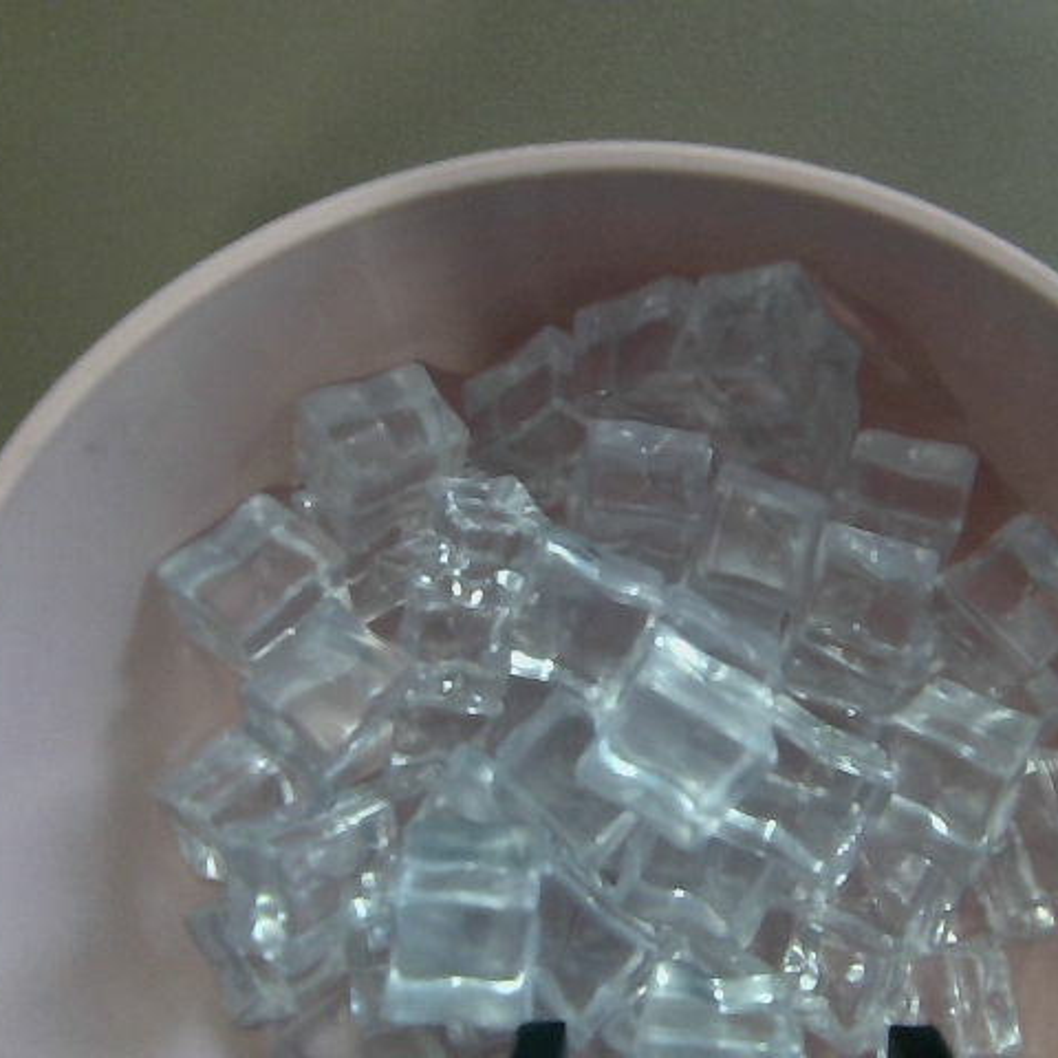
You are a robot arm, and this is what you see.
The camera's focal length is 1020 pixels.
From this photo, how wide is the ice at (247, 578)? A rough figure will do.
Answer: Looks like 29 mm.
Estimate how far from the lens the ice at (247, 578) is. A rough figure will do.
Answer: That's 179 mm.
